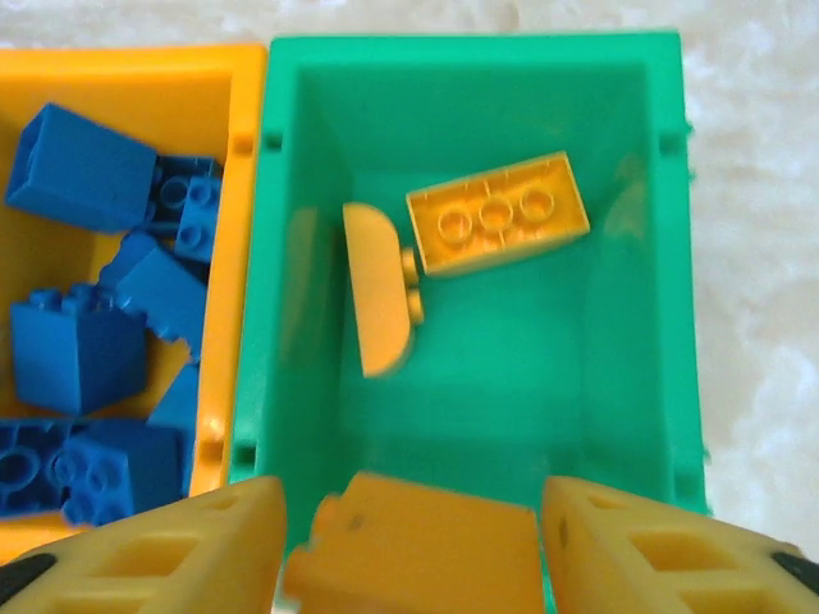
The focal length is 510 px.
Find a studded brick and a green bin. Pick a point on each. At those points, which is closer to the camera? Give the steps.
Studded brick: at (499, 214), depth ≈ 19.4 cm
Green bin: at (474, 44), depth ≈ 14.6 cm
Depths: 14.6 < 19.4
Closer: green bin
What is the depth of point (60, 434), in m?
0.18
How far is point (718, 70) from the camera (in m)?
0.22
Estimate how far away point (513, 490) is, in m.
0.20
